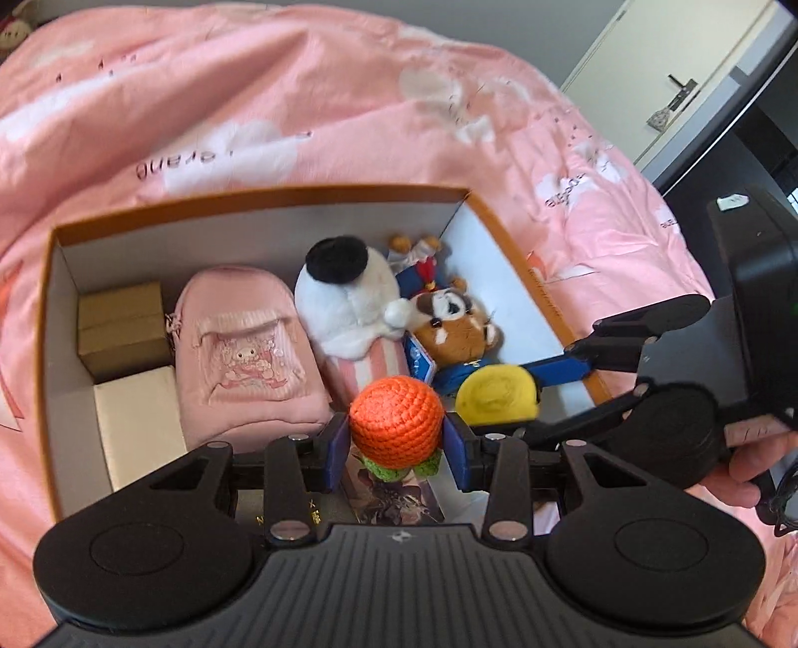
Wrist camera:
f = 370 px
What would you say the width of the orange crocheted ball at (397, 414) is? about 0.036 m
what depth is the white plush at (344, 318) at about 0.223 m
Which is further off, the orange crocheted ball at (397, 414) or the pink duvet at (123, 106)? the pink duvet
